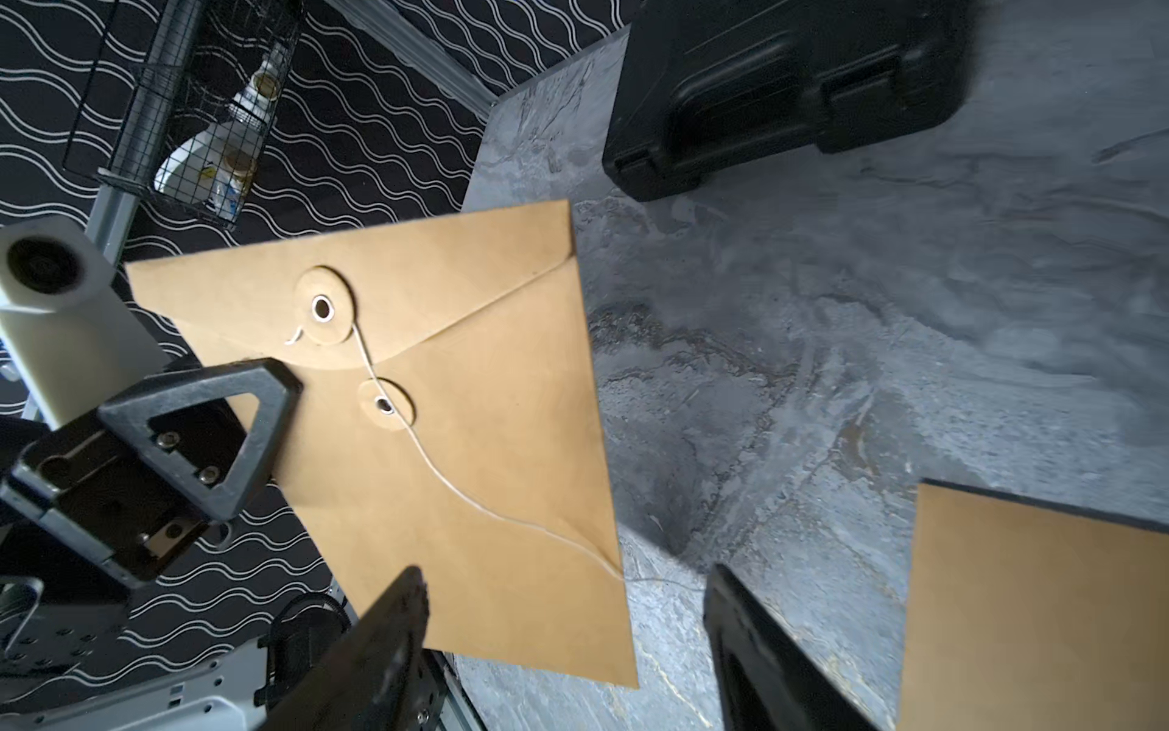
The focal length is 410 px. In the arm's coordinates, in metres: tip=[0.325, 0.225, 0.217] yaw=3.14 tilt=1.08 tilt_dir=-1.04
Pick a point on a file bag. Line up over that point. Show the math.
File bag: pixel (492, 443)
Going straight down, the gripper lands at: (819, 566)
Error right in the picture ≈ -0.052 m
Error up in the picture ≈ 0.042 m
Picture right, in the arm's axes = (cos(yaw), sin(yaw)) = (cos(3.14), sin(3.14)) = (-1.000, 0.002)
Picture up, in the arm's axes = (-sin(yaw), cos(yaw)) = (-0.002, -1.000)
Move = error right × picture right + error up × picture up = -0.052 × (-1.000, 0.002) + 0.042 × (-0.002, -1.000) = (0.052, -0.042) m
Target = tip + move = (0.325, 0.225) + (0.052, -0.042) = (0.377, 0.183) m
Distance to move = √(0.052² + (-0.042)²) = 0.067 m
Already lined up (within 0.02 m)? 0.067 ≥ 0.02, so no
